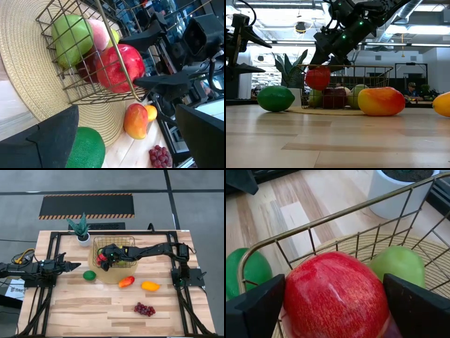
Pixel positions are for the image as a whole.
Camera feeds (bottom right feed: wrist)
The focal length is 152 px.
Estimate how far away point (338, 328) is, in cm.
7.8
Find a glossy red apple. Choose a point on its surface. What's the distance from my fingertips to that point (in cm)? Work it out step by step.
Where the fingertips would meet: pixel (332, 280), depth ≈ 10.9 cm
Glossy red apple: pixel (335, 296), depth ≈ 8.3 cm
Forward = object depth − fingertip depth = 8.3 − 10.9 = -2.6 cm
Right of the fingertips ≈ -0.1 cm
Down from the fingertips ≈ 0.4 cm
Distance = √(forward² + right² + down²) = √((-2.6)² + (-0.1)² + 0.4²) = 2.6 cm
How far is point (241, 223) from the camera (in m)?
0.309
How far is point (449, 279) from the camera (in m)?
0.211
